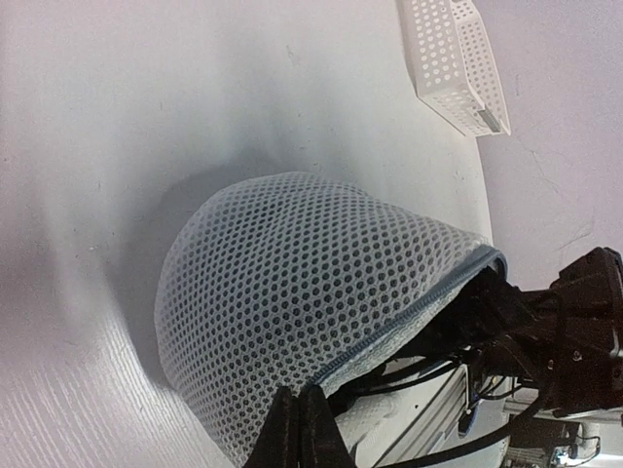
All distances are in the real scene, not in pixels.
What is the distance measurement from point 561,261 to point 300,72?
634mm

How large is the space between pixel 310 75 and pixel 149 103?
0.15 meters

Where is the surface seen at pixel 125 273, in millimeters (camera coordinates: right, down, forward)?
(-100, 25, 168)

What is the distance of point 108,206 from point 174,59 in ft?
0.35

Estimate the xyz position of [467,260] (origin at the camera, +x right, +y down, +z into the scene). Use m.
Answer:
(0.058, 0.011, 0.107)

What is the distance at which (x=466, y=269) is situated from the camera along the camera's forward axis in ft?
0.35

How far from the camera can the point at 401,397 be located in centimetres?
34.4

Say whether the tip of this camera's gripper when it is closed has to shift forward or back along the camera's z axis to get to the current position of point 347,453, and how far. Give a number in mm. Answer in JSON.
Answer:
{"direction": "back", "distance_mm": 34}

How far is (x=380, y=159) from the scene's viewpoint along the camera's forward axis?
0.34 m

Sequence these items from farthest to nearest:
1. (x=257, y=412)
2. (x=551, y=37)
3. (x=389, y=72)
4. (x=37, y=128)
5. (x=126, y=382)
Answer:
1. (x=551, y=37)
2. (x=389, y=72)
3. (x=126, y=382)
4. (x=37, y=128)
5. (x=257, y=412)

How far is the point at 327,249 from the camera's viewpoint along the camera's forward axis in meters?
0.12

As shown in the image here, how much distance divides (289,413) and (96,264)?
139 millimetres

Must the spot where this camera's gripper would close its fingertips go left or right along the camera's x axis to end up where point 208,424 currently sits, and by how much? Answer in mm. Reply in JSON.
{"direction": "left", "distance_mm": 38}

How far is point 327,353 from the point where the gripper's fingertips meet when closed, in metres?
0.02

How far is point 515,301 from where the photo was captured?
14.5 cm

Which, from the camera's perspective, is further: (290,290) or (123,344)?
(123,344)

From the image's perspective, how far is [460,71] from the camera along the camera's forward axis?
1.190ft

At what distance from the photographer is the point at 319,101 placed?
285mm

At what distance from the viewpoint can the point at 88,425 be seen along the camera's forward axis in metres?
0.14

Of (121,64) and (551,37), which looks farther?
(551,37)

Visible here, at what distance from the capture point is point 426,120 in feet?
1.42

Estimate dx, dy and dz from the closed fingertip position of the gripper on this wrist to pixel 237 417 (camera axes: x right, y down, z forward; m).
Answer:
(-0.024, 0.018, 0.016)

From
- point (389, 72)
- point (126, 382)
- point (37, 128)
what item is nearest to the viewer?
point (37, 128)

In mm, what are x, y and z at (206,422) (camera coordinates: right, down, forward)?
(-40, 81, 119)

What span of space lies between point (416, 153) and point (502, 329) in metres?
0.30

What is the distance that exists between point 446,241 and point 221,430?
0.11 m

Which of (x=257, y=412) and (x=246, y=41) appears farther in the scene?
(x=246, y=41)
